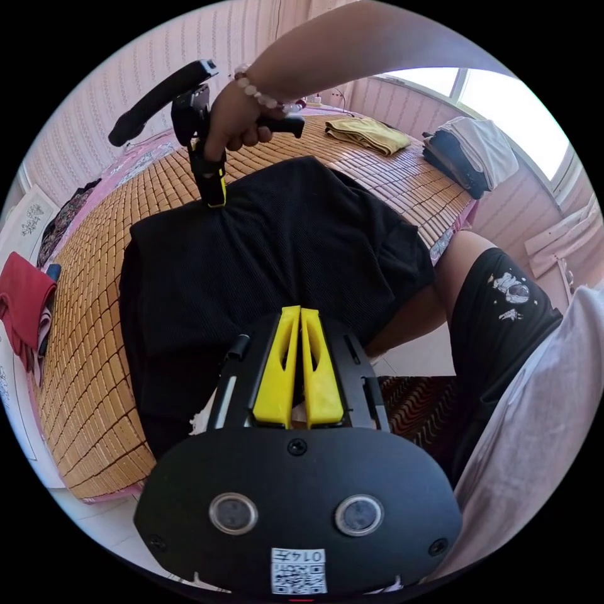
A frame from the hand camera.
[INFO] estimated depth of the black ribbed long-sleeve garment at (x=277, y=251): 20.9 centimetres.
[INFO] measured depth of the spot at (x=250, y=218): 22.4 centimetres.
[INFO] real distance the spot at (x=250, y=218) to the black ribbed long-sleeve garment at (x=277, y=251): 7.2 centimetres.
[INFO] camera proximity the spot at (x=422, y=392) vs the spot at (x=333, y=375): The spot at (x=333, y=375).
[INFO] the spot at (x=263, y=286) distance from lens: 19.5 centimetres.
